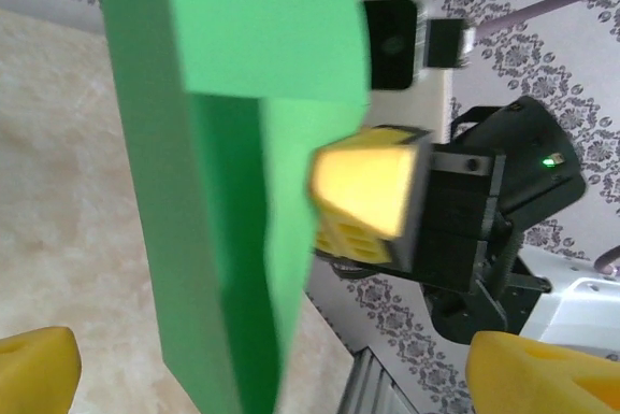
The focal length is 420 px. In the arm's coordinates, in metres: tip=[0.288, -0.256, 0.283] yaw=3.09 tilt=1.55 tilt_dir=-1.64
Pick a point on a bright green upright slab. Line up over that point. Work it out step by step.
Bright green upright slab: pixel (244, 151)
Going straight down, the gripper lands at: (231, 379)
Gap right in the picture ≈ -0.030 m, after correcting for the viewing angle (in raw pixels, the point is right of the landing spot)
Gap up in the picture ≈ 0.033 m
Picture right, in the arm's axes = (cos(yaw), sin(yaw)) = (cos(3.09), sin(3.09)) = (-0.999, 0.052)
Picture up, in the arm's axes = (-sin(yaw), cos(yaw)) = (-0.052, -0.999)
Move = gap right × picture right + gap up × picture up = -0.030 × (-0.999, 0.052) + 0.033 × (-0.052, -0.999) = (0.028, -0.035) m
Goal = tip + move = (0.288, -0.256) + (0.028, -0.035) = (0.316, -0.291) m
Length of the move = √(0.028² + (-0.035)²) = 0.045 m
Already lined up (within 0.02 m)? 0.045 ≥ 0.02, so no
